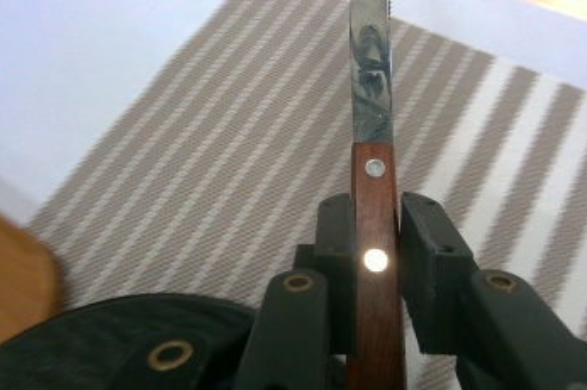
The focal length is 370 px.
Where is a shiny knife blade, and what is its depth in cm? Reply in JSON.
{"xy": [362, 39], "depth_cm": 11.6}
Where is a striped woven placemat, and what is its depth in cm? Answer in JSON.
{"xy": [560, 175], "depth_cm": 16.0}
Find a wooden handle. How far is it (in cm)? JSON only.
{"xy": [375, 363], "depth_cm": 8.4}
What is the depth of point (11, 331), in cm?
15.1
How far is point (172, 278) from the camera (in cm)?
15.7
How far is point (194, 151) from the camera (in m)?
0.178
